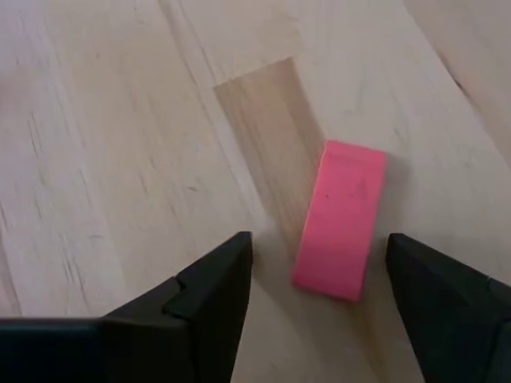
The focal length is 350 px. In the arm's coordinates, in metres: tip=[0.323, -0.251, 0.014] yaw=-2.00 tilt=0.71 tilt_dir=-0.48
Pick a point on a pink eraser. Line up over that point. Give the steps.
Pink eraser: at (340, 219)
Where the gripper would land: (320, 254)
Error right in the picture ≈ 0.006 m
Error up in the picture ≈ 0.009 m
Picture right, in the arm's axes = (cos(yaw), sin(yaw)) = (cos(-2.00), sin(-2.00)) = (-0.416, -0.909)
Picture up, in the arm's axes = (-sin(yaw), cos(yaw)) = (0.909, -0.416)
Move = error right × picture right + error up × picture up = 0.006 × (-0.416, -0.909) + 0.009 × (0.909, -0.416) = (0.006, -0.009) m
New position = tip + move = (0.323, -0.251) + (0.006, -0.009) = (0.329, -0.260) m
Distance to move = √(0.006² + (-0.009)²) = 0.011 m
Lined up before moving (within 0.02 m)? 0.011 < 0.02, so yes
